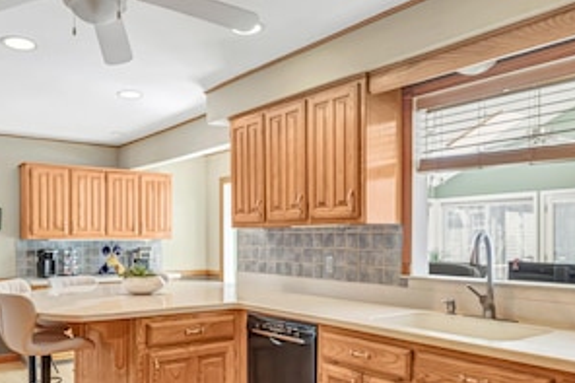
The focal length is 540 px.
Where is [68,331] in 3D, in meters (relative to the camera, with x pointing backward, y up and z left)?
(-2.98, -0.81, 1.28)

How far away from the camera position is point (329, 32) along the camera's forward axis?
3.26 m

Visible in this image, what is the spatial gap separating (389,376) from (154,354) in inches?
49.2

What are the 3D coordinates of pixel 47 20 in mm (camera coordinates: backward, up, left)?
(-2904, 893, 1283)

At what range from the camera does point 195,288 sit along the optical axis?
3880 millimetres

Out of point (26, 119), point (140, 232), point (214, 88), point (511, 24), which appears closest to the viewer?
point (511, 24)

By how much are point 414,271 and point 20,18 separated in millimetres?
2522

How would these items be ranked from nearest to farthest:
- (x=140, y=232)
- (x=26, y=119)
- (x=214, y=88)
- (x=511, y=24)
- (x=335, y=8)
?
1. (x=511, y=24)
2. (x=335, y=8)
3. (x=214, y=88)
4. (x=26, y=119)
5. (x=140, y=232)

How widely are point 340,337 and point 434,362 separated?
20.4 inches

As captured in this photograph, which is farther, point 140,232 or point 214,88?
point 140,232

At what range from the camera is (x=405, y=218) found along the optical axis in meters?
3.12

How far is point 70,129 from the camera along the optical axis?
5.59 metres

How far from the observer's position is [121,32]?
2.44m

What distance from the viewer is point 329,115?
3326 mm

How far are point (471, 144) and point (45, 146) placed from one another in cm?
477

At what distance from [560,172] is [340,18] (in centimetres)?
244

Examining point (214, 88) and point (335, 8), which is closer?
point (335, 8)

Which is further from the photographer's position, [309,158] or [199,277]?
[199,277]

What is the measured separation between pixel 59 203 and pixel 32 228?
0.39 meters

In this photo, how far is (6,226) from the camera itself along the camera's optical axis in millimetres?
5598

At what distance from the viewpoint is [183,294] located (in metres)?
3.45

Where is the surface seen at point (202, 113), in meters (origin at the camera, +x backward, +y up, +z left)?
(-5.09, 0.70, 0.80)

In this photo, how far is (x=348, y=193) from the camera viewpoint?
3.14 m
